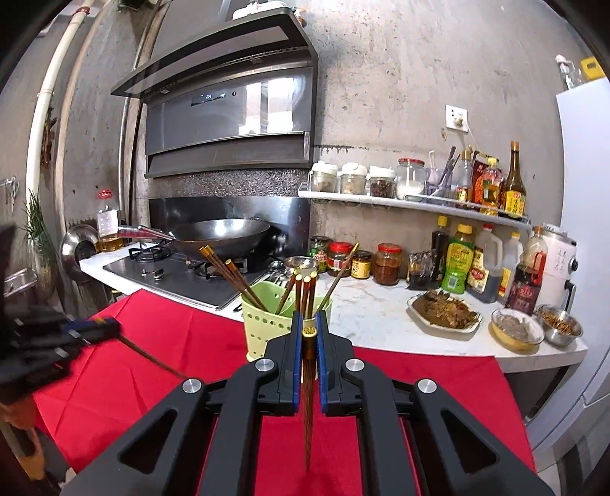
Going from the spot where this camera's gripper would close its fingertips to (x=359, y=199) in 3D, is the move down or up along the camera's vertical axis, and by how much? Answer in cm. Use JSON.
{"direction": "up", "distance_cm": 21.7}

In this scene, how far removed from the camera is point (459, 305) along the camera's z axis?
0.57 metres

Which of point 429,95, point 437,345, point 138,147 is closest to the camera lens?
point 437,345

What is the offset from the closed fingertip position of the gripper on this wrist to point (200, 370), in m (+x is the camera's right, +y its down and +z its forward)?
(-0.196, 0.163, 0.234)

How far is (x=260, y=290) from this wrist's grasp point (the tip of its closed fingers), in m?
0.30

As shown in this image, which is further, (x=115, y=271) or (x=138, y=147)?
(x=138, y=147)

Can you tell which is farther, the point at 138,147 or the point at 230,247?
the point at 138,147

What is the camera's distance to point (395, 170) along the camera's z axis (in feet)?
2.21

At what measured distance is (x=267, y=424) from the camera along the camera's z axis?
0.906 feet

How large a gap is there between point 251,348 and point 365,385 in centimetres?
37.1

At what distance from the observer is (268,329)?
35.8cm

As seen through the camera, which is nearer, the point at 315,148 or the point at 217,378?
the point at 217,378

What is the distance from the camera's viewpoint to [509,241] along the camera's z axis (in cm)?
60.0

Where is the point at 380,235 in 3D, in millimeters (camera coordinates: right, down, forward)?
(260, -88, 811)

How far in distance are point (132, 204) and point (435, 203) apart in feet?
5.18

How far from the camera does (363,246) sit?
84.0cm

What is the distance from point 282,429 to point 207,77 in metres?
1.16

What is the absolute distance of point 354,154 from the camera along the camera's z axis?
29.57 inches

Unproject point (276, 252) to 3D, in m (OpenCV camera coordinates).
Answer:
(-0.128, -0.031, 0.944)

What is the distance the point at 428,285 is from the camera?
73.2 centimetres

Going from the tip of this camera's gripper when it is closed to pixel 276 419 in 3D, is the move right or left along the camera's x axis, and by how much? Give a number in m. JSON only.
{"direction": "left", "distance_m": 0.047}

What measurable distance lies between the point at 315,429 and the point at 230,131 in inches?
37.61

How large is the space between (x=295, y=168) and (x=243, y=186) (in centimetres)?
23.5

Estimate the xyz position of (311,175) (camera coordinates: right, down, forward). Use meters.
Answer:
(0.012, -0.275, 0.729)

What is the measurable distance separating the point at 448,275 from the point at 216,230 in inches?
35.03

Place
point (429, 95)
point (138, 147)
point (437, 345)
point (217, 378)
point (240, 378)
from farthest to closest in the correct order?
point (138, 147) → point (429, 95) → point (437, 345) → point (217, 378) → point (240, 378)

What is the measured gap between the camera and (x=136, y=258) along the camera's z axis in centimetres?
83.8
